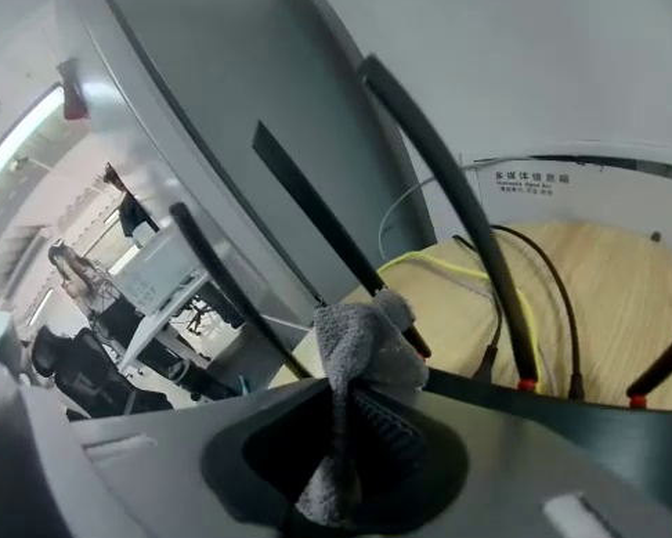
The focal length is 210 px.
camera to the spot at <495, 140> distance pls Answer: I'd say 226 millimetres.
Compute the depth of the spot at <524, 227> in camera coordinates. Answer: 231 millimetres or so.
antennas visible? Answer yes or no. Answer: yes
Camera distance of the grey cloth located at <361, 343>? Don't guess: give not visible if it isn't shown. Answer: 100 millimetres.
